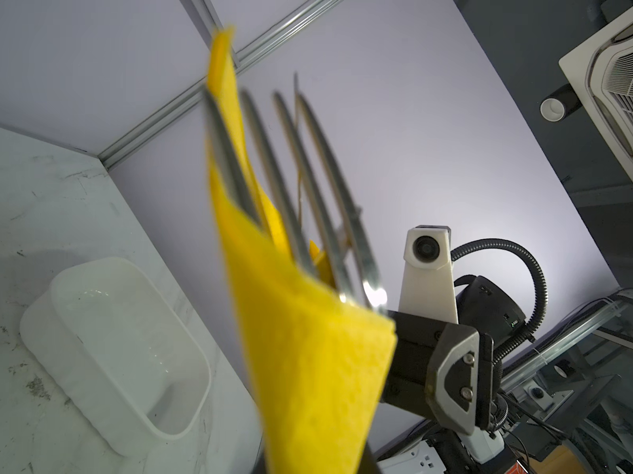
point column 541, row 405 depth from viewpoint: 648 millimetres
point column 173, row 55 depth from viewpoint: 561 millimetres
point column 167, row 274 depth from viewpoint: 622 millimetres
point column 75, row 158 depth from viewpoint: 557 millimetres
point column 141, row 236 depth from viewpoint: 613 millimetres
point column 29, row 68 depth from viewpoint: 420 millimetres
